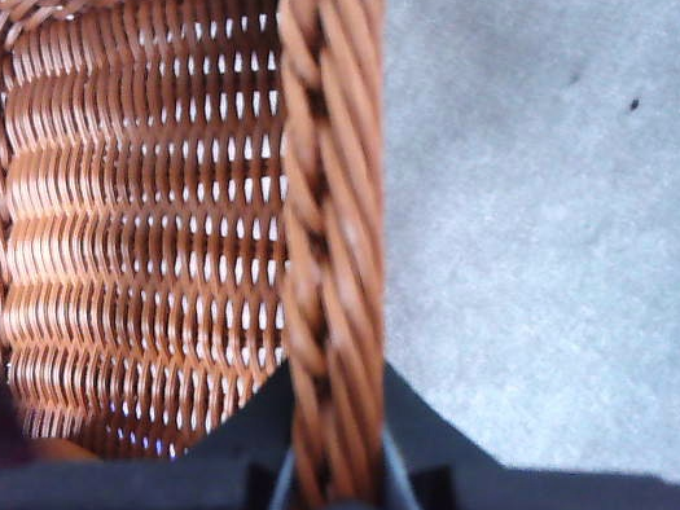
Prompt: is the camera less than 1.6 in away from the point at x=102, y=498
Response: no

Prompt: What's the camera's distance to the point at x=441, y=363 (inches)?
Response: 9.9

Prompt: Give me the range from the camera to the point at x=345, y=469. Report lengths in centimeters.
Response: 8.7

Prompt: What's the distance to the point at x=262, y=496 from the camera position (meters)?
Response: 0.063

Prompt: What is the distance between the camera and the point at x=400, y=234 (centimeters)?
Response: 26.3

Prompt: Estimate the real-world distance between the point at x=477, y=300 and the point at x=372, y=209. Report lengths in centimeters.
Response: 16.9

